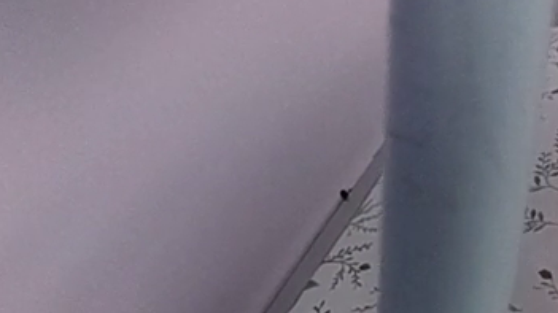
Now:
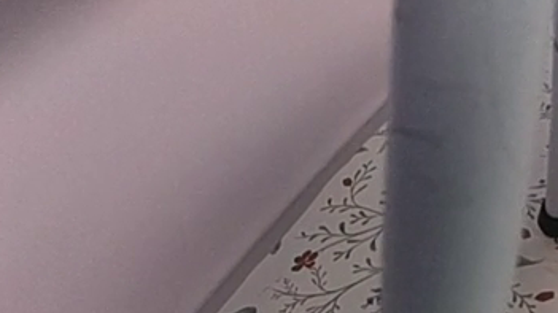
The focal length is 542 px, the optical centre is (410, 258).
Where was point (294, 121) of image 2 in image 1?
[226, 258]
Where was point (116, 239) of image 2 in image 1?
out of view
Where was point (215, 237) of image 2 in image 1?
out of view
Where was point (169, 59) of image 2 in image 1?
[55, 214]
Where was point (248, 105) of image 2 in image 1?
[166, 251]
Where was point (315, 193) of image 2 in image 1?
out of view
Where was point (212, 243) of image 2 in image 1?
out of view
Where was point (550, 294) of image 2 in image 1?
out of view
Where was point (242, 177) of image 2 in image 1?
out of view
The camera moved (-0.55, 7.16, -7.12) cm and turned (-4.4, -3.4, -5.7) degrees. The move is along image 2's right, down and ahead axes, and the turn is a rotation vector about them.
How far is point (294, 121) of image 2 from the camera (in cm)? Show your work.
Match in image 1: (226, 258)
Lens distortion: too large to triangulate
Depth by eye ≈ 41.7 cm
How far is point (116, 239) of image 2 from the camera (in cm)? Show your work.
Match in image 1: out of view, so can't triangulate
Depth by eye ≈ 31.2 cm
